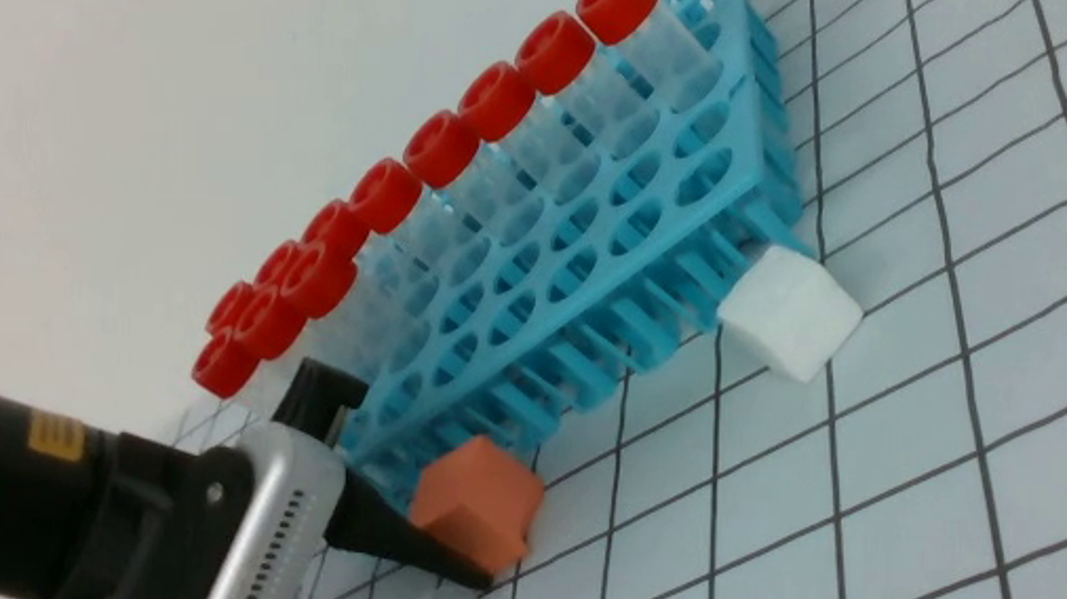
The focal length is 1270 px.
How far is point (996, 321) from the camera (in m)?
0.386
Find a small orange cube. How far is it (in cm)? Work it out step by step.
Position in the image: (479, 496)
Opposite edges: (428, 466), (527, 530)
Span in the image = √((527 - 428)² + (530 - 466)²) = 118 px
Real span ≈ 4.7 cm
Depth = focal length · real span / span in the image = 1270 · 4.7 / 118 = 50.6 cm
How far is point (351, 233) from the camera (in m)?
0.530
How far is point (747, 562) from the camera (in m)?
0.398
